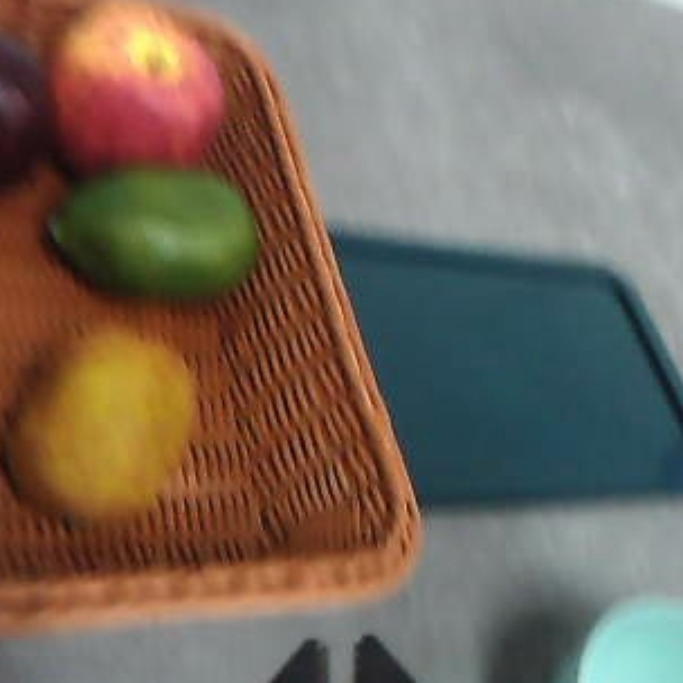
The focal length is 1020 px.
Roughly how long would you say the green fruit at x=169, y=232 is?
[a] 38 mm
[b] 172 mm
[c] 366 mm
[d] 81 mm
[d]
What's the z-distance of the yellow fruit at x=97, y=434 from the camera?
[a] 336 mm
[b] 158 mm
[a]
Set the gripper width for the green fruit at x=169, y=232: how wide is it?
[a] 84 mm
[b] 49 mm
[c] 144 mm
[b]
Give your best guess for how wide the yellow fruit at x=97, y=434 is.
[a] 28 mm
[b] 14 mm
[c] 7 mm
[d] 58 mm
[d]
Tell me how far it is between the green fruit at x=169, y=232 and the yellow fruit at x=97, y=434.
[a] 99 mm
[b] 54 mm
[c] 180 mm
[a]
